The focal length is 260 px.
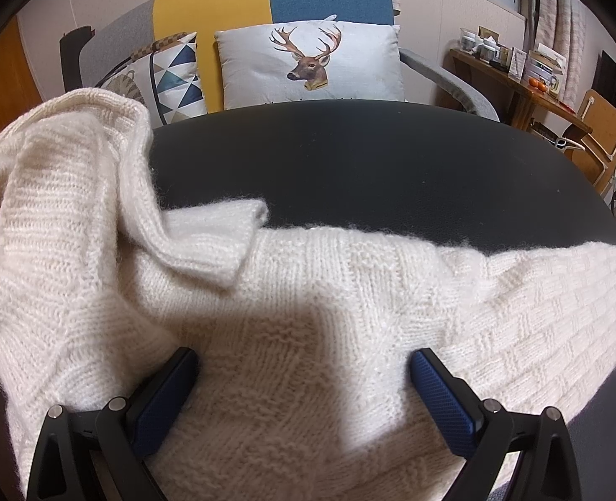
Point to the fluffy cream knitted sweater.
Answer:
(309, 316)

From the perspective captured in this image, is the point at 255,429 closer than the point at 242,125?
Yes

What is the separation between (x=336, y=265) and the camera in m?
0.121

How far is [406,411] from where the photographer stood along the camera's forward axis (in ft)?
0.276

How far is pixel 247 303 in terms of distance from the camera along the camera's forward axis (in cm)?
11.0

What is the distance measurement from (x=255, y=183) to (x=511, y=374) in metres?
0.217

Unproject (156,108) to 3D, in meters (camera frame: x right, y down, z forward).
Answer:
(-0.430, -0.423, 0.567)

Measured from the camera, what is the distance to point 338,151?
0.219 meters

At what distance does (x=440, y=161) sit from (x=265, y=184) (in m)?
0.162

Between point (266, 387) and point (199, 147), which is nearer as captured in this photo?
point (266, 387)

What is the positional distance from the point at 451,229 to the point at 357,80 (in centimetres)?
59.7

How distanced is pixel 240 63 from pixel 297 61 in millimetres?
151

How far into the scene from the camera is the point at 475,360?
0.319 feet

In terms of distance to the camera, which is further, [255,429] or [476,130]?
[476,130]

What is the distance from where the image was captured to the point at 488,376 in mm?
92

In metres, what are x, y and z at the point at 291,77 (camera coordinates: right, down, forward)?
(-0.041, -0.447, 0.555)

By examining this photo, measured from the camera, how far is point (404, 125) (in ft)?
0.821

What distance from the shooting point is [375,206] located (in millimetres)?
178
